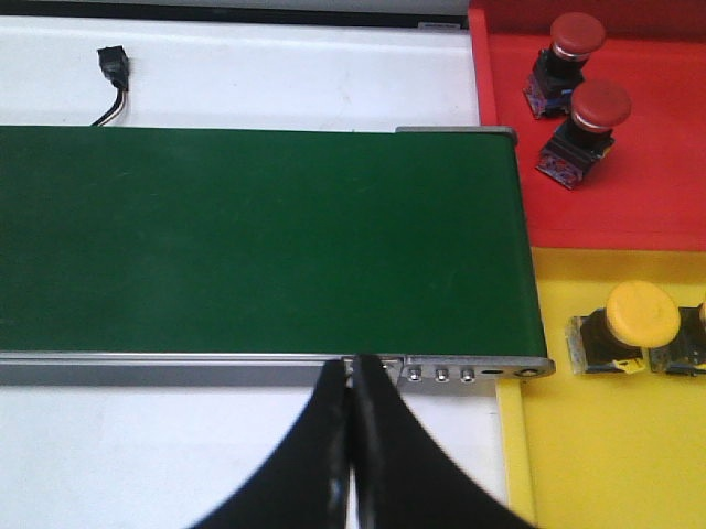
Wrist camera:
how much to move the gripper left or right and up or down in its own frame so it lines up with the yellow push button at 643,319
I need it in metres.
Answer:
Right by 0.151 metres; down by 0.064 metres.
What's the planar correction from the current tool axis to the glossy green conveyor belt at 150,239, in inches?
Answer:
Left by 4.7 inches; down by 1.3 inches.
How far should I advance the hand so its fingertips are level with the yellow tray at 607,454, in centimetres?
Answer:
16.8 centimetres.
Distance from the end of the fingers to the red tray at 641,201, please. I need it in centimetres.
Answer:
37.0 centimetres.
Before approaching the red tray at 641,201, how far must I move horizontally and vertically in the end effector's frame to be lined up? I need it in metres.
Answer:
Right by 0.213 metres; down by 0.037 metres.
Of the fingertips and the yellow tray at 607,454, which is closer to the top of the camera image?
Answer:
The fingertips.
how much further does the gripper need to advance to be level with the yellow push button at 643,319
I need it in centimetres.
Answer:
16.2 centimetres.
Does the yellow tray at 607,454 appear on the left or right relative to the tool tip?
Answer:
Right.
